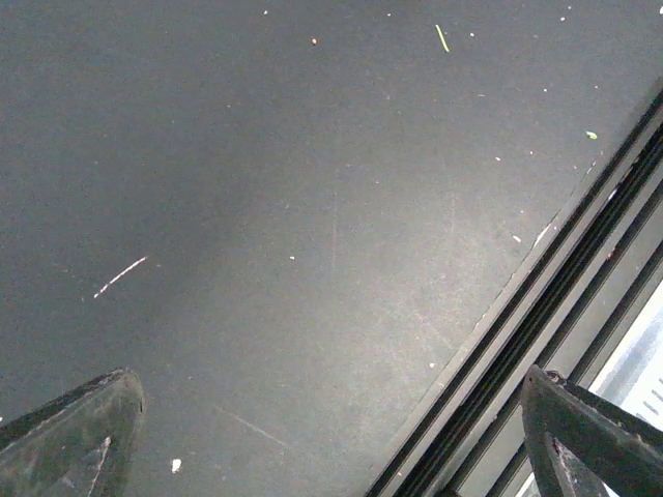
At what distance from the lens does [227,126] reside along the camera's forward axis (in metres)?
0.284

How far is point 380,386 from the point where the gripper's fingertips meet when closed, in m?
0.206

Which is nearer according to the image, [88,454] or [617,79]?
[88,454]

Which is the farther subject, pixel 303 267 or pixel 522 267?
pixel 522 267

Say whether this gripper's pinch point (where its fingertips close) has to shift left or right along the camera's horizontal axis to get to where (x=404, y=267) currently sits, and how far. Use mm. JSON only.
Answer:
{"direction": "right", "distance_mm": 51}

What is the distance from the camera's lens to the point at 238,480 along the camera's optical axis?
273mm

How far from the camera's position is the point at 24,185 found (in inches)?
10.40

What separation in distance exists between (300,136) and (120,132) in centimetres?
12.2

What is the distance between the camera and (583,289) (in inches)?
12.27

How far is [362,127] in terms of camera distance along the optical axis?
29.6 cm

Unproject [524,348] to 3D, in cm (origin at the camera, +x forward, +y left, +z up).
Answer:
(30.6, -14.5, -7.4)

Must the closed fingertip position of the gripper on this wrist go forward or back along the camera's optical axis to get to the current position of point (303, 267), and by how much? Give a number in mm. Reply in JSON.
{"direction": "forward", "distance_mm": 190}

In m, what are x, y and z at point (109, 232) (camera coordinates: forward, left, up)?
(0.270, 0.149, 0.013)

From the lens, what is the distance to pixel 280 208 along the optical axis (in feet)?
0.937

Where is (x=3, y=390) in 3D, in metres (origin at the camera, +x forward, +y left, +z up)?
(0.257, 0.210, -0.089)

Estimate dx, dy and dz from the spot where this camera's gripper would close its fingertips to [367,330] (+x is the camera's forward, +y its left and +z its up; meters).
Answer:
(0.194, -0.024, -0.023)

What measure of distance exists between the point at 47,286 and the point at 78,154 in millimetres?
89

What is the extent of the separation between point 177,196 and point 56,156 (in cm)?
8.3

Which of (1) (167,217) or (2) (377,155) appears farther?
(2) (377,155)

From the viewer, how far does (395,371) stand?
0.291 m

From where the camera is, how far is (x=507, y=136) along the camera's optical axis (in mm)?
311

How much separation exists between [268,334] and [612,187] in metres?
0.293

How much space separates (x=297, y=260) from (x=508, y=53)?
230 mm

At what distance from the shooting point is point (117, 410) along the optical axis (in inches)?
3.29

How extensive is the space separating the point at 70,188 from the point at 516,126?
32.4cm

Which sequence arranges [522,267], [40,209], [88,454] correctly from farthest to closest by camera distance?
[522,267]
[40,209]
[88,454]

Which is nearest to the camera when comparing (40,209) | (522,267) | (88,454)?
(88,454)
